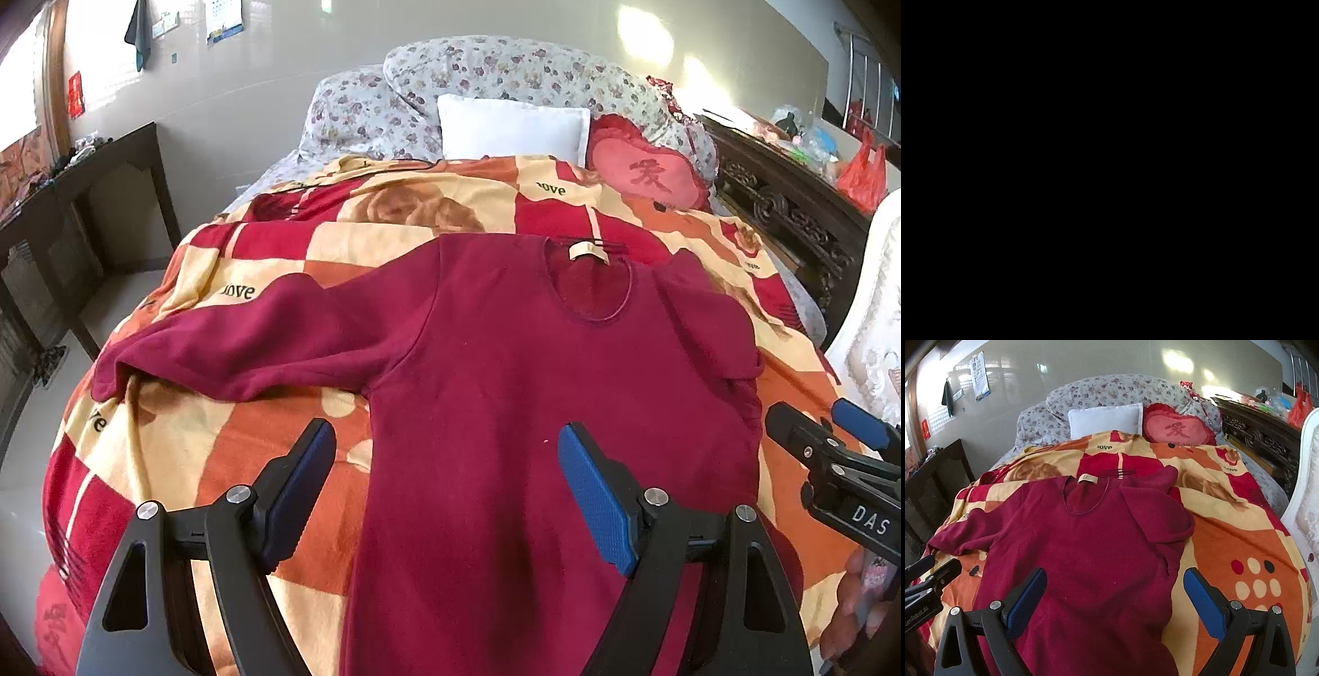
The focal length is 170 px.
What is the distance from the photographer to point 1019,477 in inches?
18.36

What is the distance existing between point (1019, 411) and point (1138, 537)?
143.4 centimetres

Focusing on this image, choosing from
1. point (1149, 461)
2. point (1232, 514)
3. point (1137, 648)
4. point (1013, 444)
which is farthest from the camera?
point (1013, 444)

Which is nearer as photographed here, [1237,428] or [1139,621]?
[1139,621]

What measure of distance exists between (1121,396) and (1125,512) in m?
0.83

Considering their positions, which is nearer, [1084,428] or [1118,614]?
[1118,614]

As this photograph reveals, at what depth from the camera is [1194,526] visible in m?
0.24

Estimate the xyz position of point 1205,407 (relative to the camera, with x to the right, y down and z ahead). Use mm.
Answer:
(589, -658, 806)

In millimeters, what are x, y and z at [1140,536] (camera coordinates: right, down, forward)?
(48, 48, 274)

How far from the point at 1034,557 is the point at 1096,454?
0.39m

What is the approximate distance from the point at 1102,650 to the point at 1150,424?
94.0 centimetres

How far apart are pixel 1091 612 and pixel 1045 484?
287 mm

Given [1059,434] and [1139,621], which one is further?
[1059,434]

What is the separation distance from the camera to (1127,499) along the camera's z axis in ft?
0.95

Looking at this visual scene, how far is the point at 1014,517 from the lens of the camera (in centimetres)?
33.4

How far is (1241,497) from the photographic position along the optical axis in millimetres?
403

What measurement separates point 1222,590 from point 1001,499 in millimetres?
530

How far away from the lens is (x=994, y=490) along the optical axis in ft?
1.30

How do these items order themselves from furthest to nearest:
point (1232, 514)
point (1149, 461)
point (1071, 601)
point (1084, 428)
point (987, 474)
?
point (1084, 428), point (987, 474), point (1149, 461), point (1232, 514), point (1071, 601)

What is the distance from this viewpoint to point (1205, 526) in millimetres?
299

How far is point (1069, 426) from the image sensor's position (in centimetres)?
84.0

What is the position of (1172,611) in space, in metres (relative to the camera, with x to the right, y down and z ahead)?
(0.079, 0.134, 0.179)

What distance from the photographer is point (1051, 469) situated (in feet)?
1.61
